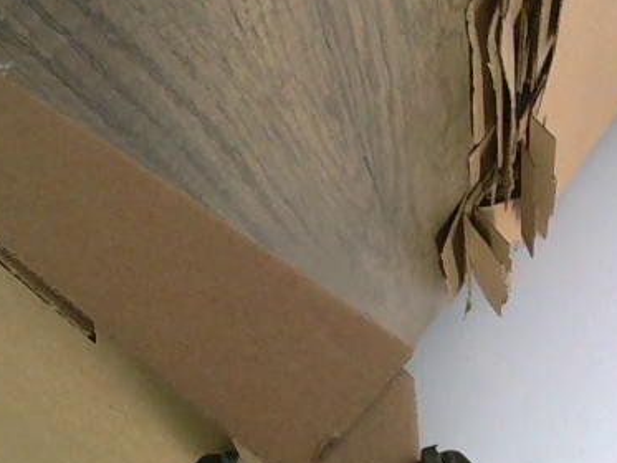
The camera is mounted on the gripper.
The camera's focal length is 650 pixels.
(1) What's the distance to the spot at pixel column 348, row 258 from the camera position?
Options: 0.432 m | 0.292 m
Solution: 0.432 m
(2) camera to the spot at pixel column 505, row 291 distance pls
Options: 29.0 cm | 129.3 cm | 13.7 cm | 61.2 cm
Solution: 61.2 cm
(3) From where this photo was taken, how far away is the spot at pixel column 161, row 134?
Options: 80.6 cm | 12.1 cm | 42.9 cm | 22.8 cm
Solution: 22.8 cm
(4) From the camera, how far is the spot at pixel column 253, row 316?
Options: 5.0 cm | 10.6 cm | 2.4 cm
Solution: 10.6 cm
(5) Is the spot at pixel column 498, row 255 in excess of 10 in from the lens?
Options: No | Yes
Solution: Yes
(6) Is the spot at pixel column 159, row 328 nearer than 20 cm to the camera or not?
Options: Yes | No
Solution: Yes
